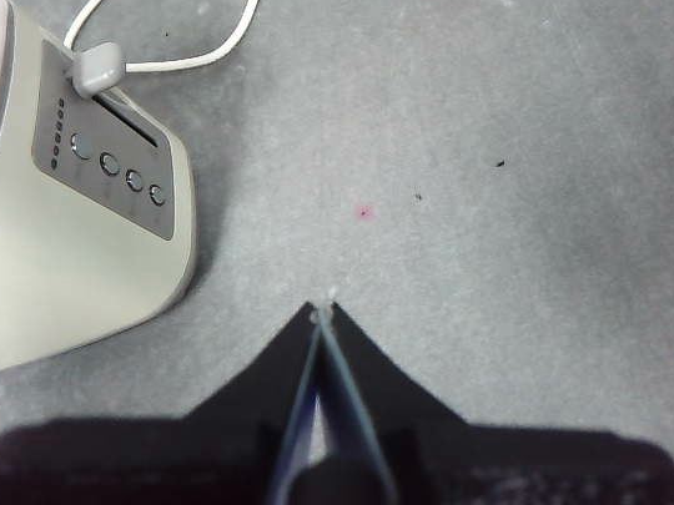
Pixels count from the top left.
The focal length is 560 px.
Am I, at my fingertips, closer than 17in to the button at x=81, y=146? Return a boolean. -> true
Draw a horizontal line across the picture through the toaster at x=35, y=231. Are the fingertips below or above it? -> below
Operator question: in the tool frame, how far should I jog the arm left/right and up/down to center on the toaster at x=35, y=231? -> 5.5in to the left, 1.5in down
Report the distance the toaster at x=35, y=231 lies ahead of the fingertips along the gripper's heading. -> 5.2in
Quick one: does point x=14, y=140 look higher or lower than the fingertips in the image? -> higher
